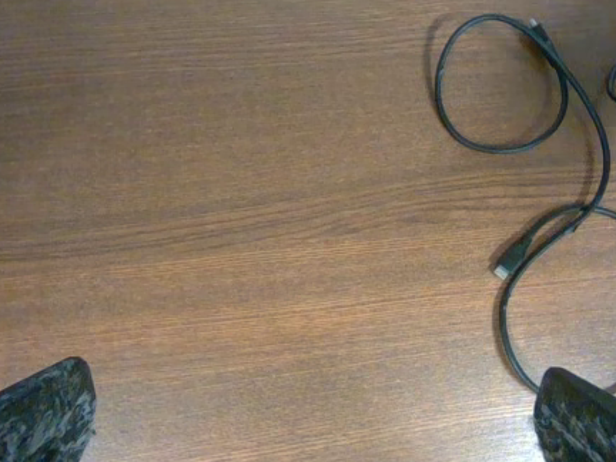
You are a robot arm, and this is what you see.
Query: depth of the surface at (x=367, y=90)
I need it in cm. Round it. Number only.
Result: 44
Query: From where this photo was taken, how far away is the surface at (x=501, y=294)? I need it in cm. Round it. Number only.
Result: 40
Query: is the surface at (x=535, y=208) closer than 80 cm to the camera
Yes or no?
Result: Yes.
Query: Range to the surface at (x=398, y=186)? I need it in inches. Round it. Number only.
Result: 16
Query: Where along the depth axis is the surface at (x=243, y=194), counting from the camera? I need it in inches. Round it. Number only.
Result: 16
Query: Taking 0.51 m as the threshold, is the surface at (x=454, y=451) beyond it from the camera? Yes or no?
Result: No.
